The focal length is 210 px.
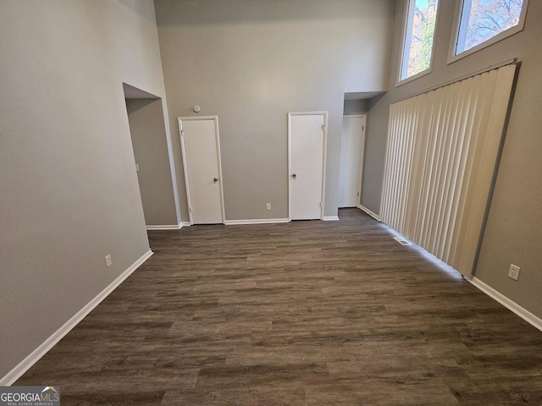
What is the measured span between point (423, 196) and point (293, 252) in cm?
192

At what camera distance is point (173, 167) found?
381cm

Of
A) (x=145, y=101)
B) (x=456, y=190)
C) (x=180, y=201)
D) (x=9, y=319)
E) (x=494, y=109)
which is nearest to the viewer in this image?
(x=9, y=319)

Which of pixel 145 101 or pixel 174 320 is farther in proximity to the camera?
pixel 145 101

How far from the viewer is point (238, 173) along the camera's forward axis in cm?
396

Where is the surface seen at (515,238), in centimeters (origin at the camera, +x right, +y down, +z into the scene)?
(213, 31, 181)

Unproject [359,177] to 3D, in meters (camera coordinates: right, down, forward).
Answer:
(2.02, -0.59, 4.74)

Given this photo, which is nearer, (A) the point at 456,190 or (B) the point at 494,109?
(B) the point at 494,109

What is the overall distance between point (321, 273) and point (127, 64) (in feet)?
11.6

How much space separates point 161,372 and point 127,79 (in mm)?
3150

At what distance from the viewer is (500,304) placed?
1906 millimetres

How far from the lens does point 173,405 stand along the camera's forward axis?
120 cm

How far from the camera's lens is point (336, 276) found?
94.0 inches

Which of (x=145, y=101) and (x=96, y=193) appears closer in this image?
(x=96, y=193)

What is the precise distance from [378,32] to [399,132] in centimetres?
172

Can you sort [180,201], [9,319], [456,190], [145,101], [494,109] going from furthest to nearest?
[180,201] → [145,101] → [456,190] → [494,109] → [9,319]

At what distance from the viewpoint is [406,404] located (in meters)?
1.18

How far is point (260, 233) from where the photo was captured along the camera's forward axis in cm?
364

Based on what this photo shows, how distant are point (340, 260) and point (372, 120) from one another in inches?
121

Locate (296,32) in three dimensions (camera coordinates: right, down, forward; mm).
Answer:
(425, -2806, 3420)

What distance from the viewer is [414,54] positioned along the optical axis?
3035 mm

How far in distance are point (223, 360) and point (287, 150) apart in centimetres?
327

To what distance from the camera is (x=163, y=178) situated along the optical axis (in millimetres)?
3760
